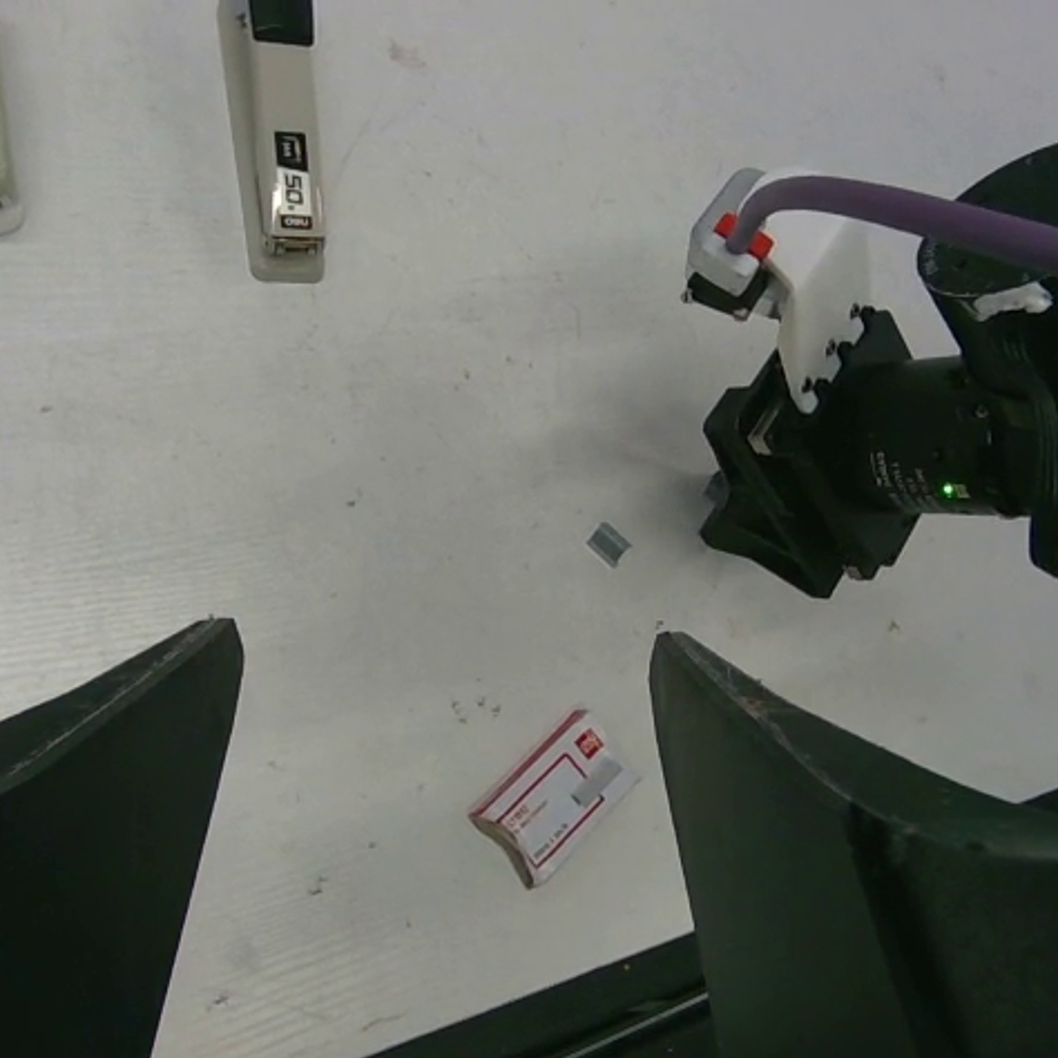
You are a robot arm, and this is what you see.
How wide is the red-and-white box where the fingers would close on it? 4.0 centimeters
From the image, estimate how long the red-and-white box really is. 6.2 centimeters
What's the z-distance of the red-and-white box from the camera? 36.4 centimeters
